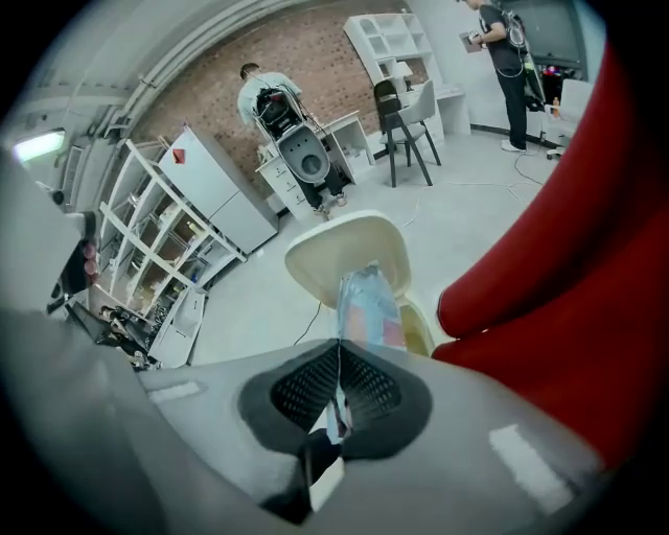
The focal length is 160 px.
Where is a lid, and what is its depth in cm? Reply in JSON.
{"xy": [349, 242], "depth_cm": 20.6}
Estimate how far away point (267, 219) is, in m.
1.714
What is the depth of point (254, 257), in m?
1.818
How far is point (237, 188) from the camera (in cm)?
136.8
